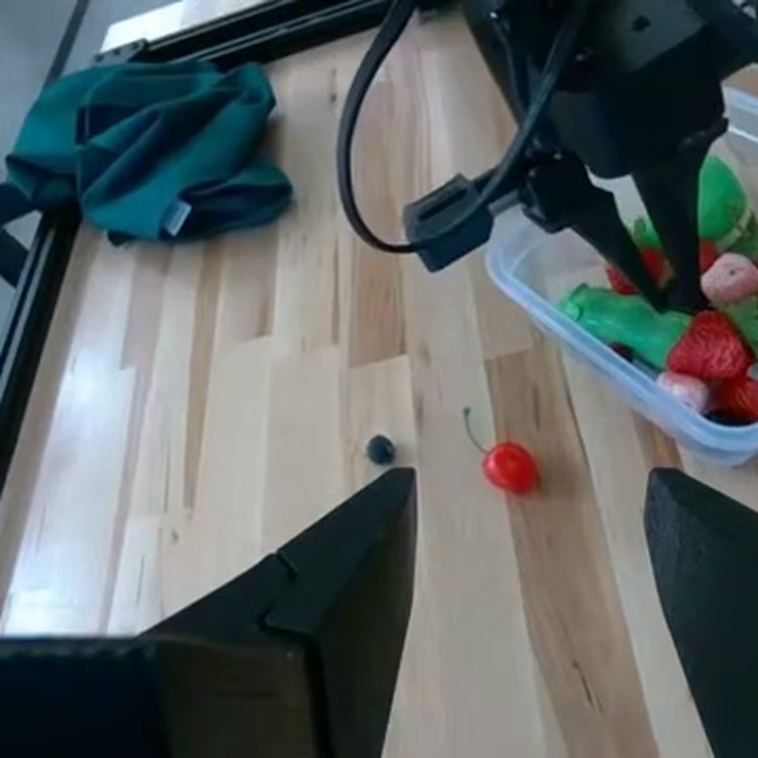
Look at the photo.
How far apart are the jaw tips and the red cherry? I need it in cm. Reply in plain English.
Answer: Measured at the fingertips, my distance to the red cherry is 22.4 centimetres.
